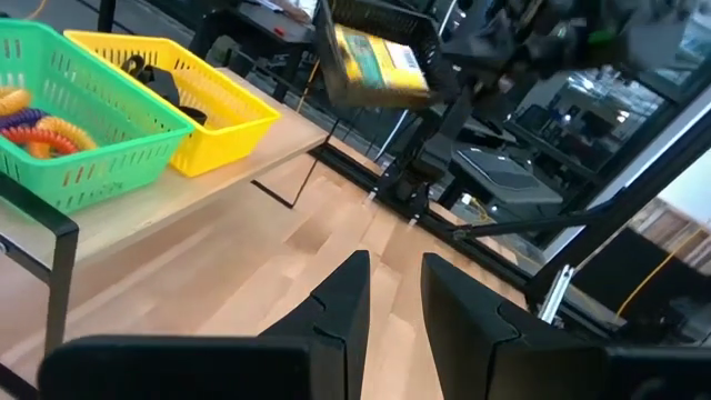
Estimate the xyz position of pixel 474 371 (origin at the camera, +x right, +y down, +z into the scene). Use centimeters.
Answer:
(2.2, 3.2, 6.7)

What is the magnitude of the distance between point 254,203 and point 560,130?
3.31 metres

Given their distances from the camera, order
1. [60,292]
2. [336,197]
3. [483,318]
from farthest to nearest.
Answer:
[336,197]
[60,292]
[483,318]

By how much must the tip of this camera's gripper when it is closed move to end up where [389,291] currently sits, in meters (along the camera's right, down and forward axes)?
(0.040, 0.123, 0.476)

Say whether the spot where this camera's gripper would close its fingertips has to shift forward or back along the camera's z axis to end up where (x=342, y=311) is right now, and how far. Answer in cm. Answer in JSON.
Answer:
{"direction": "back", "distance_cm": 4.1}

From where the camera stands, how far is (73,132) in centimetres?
25.7

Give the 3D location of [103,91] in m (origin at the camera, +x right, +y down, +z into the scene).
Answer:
(-0.204, -0.090, 0.286)

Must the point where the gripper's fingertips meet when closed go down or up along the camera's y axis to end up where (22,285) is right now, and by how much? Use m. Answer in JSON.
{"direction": "down", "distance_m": 0.054}

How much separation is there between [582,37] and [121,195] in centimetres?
47.0

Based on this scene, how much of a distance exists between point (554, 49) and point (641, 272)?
3.31 m

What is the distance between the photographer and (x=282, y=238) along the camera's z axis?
0.56m

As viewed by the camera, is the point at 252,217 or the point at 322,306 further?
the point at 252,217

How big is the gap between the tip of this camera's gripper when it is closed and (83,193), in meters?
0.22

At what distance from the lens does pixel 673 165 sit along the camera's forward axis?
0.58m

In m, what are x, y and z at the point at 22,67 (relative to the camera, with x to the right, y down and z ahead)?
(-0.265, -0.108, 0.282)

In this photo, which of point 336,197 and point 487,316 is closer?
point 487,316

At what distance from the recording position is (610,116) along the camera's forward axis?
300.8cm

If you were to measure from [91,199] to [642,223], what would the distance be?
11.682 ft

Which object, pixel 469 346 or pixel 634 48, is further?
pixel 634 48

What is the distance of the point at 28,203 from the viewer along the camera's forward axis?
186 millimetres

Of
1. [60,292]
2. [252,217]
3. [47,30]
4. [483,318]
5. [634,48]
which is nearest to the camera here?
[483,318]

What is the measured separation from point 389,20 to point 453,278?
37.5 centimetres

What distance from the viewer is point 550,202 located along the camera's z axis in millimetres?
1344

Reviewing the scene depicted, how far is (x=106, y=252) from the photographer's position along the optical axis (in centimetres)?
22.9

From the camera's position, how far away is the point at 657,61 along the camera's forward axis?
35.8cm

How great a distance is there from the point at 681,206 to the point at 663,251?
37.7 centimetres

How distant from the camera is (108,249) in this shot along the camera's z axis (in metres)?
0.23
